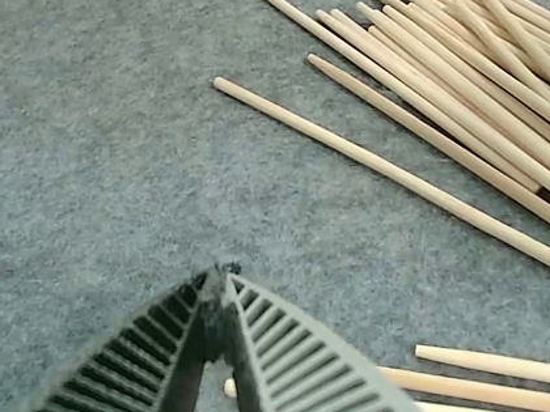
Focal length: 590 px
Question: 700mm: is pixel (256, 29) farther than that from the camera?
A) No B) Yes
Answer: A)

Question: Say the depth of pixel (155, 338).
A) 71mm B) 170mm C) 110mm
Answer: C)

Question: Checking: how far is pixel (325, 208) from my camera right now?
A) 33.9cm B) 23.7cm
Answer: B)

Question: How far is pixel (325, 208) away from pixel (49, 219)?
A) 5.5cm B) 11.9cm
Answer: B)

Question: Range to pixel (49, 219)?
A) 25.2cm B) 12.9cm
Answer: A)

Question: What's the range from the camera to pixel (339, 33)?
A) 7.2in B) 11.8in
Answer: B)

